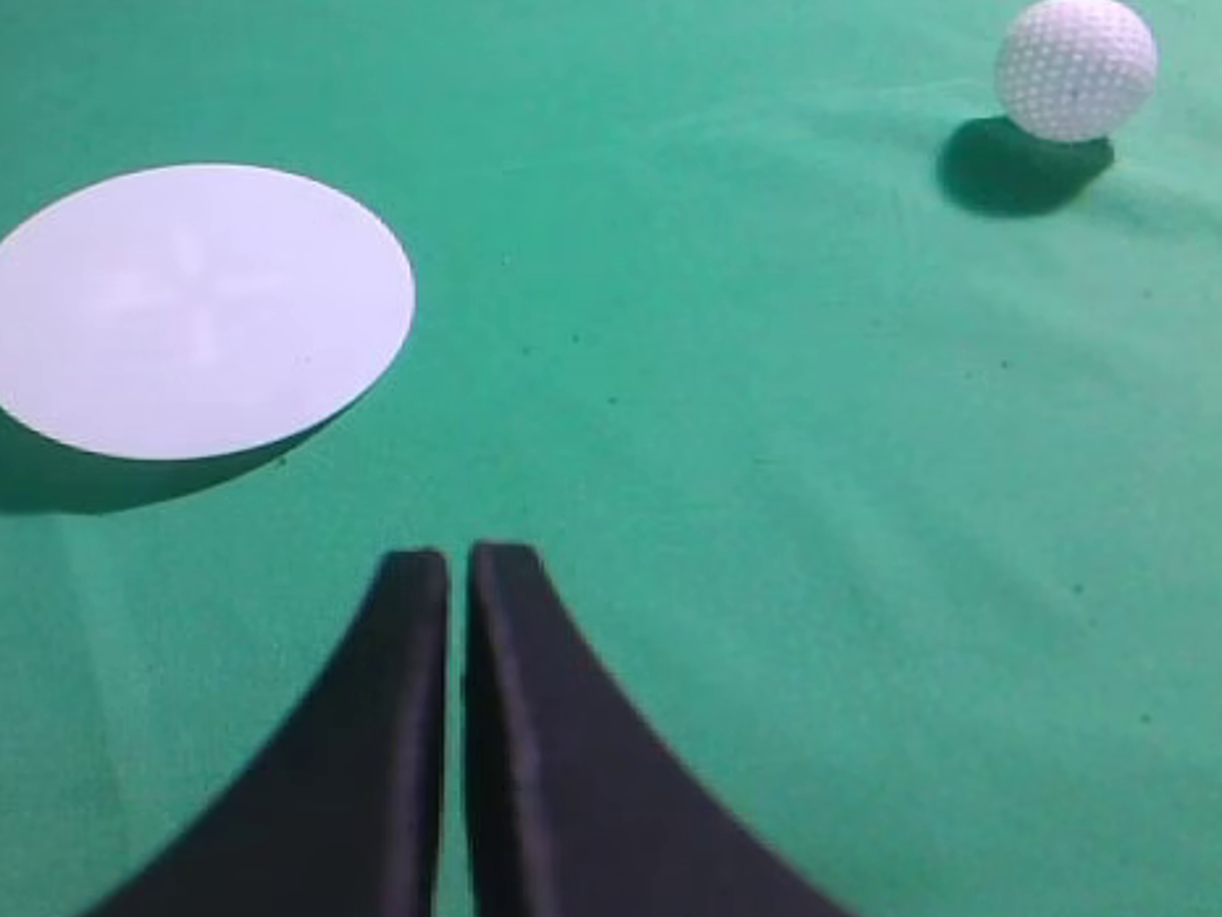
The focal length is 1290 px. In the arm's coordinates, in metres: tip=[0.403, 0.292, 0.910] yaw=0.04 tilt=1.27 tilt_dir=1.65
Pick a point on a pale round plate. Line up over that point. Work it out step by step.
Pale round plate: pixel (190, 311)
Spot straight below the gripper: below the picture
Gap right in the picture ≈ -0.085 m
Gap up in the picture ≈ 0.199 m
Picture right, in the arm's axes = (cos(yaw), sin(yaw)) = (cos(0.04), sin(0.04)) = (0.999, 0.040)
Picture up, in the arm's axes = (-sin(yaw), cos(yaw)) = (-0.040, 0.999)
Move = gap right * picture right + gap up * picture up = -0.085 * (0.999, 0.040) + 0.199 * (-0.040, 0.999) = (-0.093, 0.195) m
New position = tip + move = (0.403, 0.292) + (-0.093, 0.195) = (0.310, 0.487) m
Distance to move = sqrt((-0.093)^2 + 0.195^2) = 0.216 m
Lined up before moving (within 0.02 m)? 0.216 >= 0.02, so no
